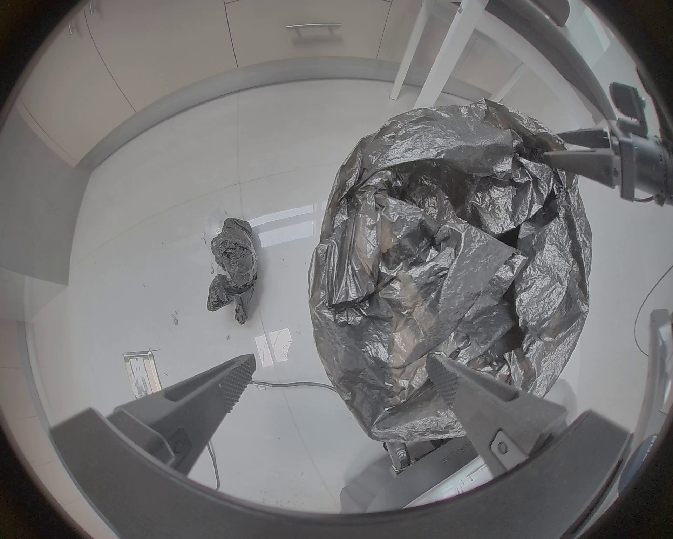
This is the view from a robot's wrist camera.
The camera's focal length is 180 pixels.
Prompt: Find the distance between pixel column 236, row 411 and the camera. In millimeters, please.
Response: 270 mm.

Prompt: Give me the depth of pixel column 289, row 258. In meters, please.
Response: 0.339 m.

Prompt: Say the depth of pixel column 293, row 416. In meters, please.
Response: 0.280 m.

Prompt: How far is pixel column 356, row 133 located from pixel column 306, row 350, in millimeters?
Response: 543 mm.

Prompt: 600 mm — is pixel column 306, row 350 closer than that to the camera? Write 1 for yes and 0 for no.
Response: 1

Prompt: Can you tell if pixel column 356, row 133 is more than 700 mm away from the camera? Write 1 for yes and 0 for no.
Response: 0

